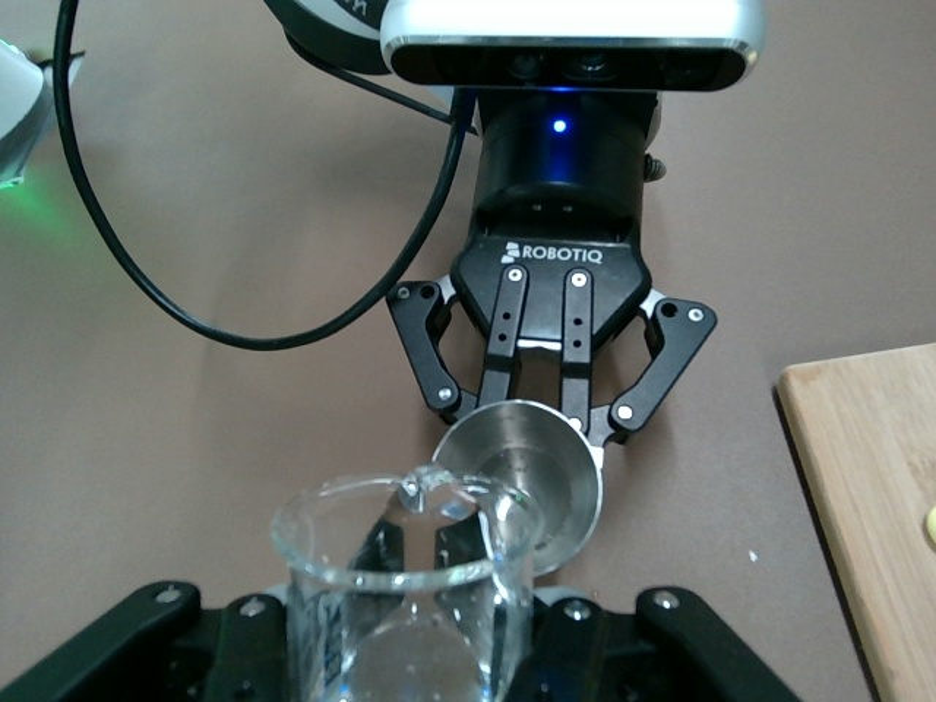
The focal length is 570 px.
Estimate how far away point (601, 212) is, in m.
0.213
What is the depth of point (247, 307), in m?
0.403
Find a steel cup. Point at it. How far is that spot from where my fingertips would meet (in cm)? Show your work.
Where the fingertips would meet: at (434, 559), depth ≈ 16.4 cm
Steel cup: at (521, 477), depth ≈ 18.7 cm
Ahead = object depth - fingertip depth = 18.7 - 16.4 = 2.3 cm
Right of the fingertips ≈ 2.7 cm
Down from the fingertips ≈ -1.9 cm
Distance = √(ahead² + right² + down²) = √(2.3² + 2.7² + (-1.9)²) = 4.0 cm
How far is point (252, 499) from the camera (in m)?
0.335
